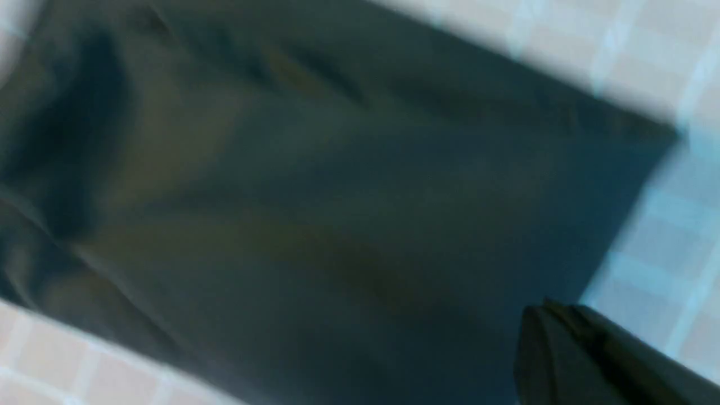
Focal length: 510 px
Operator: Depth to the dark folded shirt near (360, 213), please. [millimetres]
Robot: 271 mm.
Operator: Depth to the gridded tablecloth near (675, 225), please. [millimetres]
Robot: 260 mm.
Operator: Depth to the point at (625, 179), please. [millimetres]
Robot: 262 mm.
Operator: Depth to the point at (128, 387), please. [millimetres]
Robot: 298 mm.
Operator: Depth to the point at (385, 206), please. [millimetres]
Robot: 269 mm.
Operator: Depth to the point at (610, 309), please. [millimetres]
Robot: 262 mm.
